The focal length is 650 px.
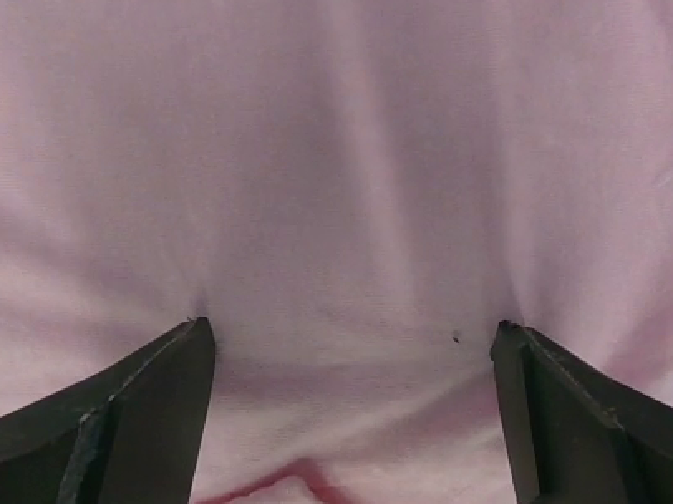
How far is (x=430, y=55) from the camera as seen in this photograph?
0.133 m

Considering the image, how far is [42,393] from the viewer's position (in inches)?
6.47

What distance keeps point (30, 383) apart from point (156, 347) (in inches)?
2.19

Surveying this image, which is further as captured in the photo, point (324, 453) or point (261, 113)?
point (324, 453)

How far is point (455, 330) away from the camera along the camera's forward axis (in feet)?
0.500

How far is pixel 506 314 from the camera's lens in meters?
0.150

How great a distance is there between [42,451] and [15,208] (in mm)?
87

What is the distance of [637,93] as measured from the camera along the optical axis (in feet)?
0.435

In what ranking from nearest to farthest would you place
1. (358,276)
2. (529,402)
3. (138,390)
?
1. (138,390)
2. (529,402)
3. (358,276)

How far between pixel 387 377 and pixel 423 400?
1.1 centimetres

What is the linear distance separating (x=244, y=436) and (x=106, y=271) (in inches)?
2.10

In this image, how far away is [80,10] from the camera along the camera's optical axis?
0.443 feet

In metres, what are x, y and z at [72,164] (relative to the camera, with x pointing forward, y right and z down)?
(0.145, -0.058, -0.019)

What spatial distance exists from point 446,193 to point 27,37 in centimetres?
9.3

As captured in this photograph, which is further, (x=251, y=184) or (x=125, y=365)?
(x=251, y=184)

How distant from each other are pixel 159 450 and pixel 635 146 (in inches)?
4.45

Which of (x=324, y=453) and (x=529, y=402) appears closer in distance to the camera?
(x=529, y=402)

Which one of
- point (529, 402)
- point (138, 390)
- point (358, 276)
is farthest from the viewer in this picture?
point (358, 276)

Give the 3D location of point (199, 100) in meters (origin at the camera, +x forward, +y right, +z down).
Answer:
(0.139, -0.029, -0.032)

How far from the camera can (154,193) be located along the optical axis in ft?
0.480

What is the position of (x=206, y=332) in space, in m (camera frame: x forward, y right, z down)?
(0.148, -0.029, 0.018)

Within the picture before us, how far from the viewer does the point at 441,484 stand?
6.54 inches

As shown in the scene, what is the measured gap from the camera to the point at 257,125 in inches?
5.51
